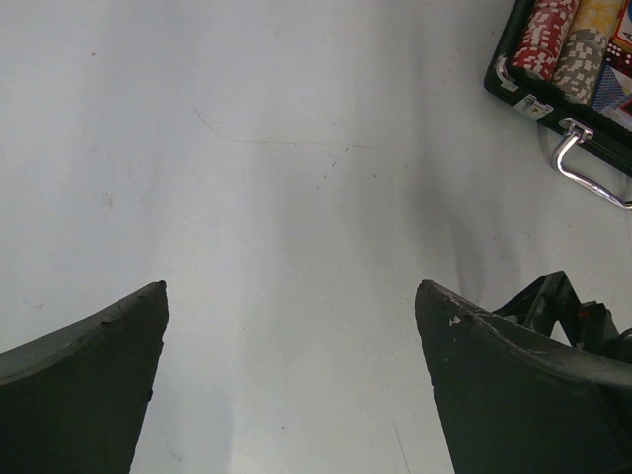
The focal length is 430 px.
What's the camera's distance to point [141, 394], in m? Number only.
0.121
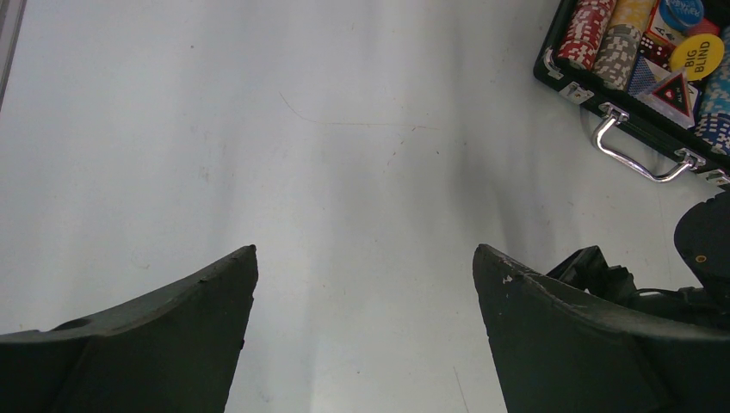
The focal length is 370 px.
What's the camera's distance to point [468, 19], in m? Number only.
0.417
